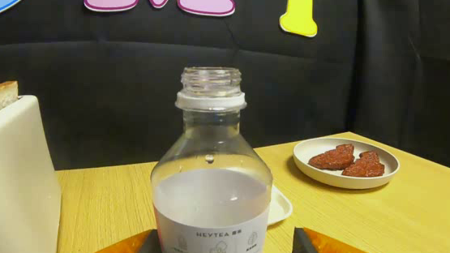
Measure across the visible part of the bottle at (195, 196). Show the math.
Actual span ≈ 5.5 cm
Edges: (152, 196), (271, 196)
Apparent span = 271 − 152 = 119 px
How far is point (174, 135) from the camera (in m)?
0.57
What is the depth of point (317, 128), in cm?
87.0
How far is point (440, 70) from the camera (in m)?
0.70
